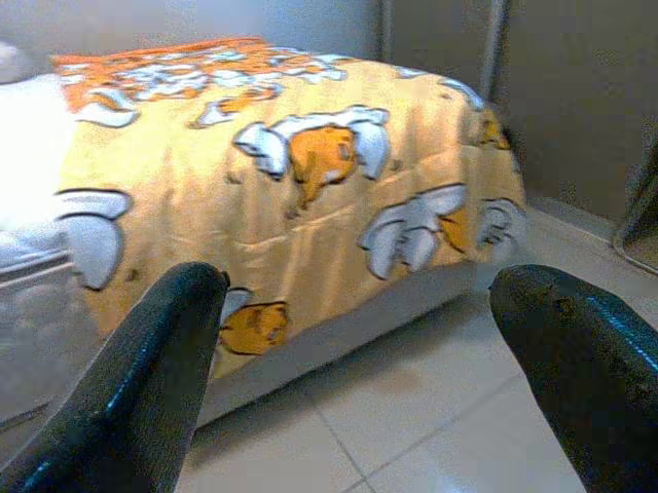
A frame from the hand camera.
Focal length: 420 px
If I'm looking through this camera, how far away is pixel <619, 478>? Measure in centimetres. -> 6.8
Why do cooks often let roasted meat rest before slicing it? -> Resting helps the meat keep more of its juices when it is cut.
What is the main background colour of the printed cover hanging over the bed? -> It is mostly a yellow-orange colour.
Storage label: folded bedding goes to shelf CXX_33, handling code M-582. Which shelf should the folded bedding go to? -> Shelf CXX_33
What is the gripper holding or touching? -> The gripper isn't holding anything.
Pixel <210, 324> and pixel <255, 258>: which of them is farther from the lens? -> pixel <255, 258>
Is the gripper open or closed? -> It is open.
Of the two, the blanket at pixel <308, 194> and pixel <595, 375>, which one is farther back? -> blanket at pixel <308, 194>
